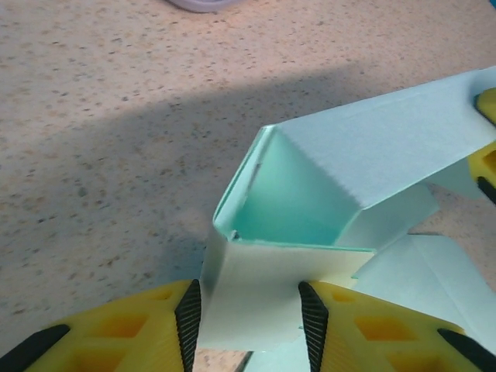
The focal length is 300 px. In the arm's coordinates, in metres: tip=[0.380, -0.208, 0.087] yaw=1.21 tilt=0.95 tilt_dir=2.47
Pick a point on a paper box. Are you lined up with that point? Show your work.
Paper box: at (325, 155)
Where the gripper would land if lowered vertically: (252, 296)
Error right in the picture ≈ 0.014 m
Error up in the picture ≈ 0.040 m
Picture right, in the arm's axes = (cos(yaw), sin(yaw)) = (cos(1.21), sin(1.21)) = (0.353, 0.936)
Picture up, in the arm's axes = (-sin(yaw), cos(yaw)) = (-0.936, 0.353)
Move = error right × picture right + error up × picture up = 0.014 × (0.353, 0.936) + 0.040 × (-0.936, 0.353) = (-0.032, 0.027) m
Goal = tip + move = (0.380, -0.208) + (-0.032, 0.027) = (0.348, -0.181) m
Distance to move = √((-0.032)² + 0.027²) = 0.042 m
Lined up (within 0.02 m)? 0.042 ≥ 0.02, so no
